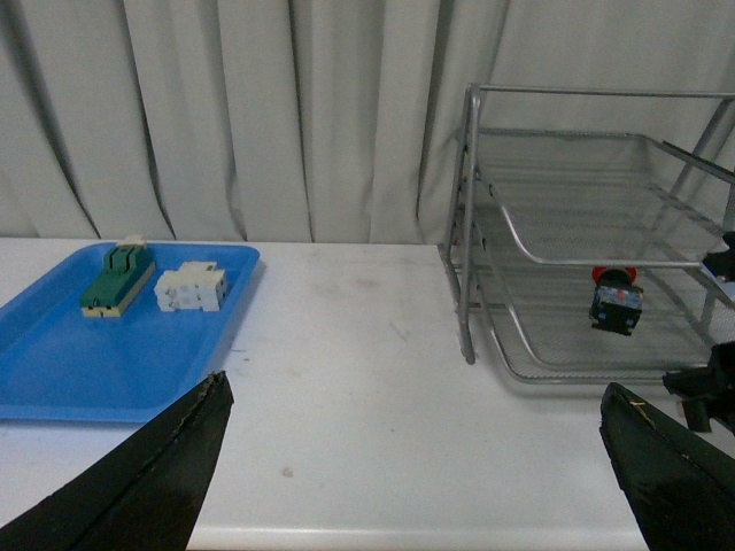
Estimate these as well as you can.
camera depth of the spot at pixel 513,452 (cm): 40
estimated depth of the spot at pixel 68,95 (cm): 61
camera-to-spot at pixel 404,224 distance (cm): 71
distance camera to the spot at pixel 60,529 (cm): 6
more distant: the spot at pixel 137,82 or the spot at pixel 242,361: spot at pixel 137,82
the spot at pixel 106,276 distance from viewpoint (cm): 58
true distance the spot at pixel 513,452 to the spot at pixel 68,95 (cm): 70
